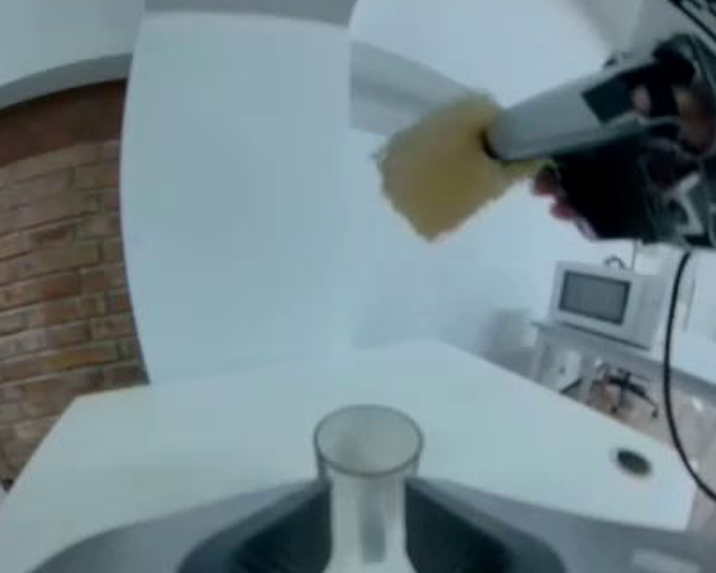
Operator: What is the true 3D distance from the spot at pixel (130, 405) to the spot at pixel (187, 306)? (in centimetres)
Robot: 19.2 centimeters
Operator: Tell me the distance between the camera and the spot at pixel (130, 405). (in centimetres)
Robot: 32.9 centimeters
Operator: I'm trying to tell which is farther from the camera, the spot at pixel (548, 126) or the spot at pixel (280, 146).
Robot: the spot at pixel (280, 146)
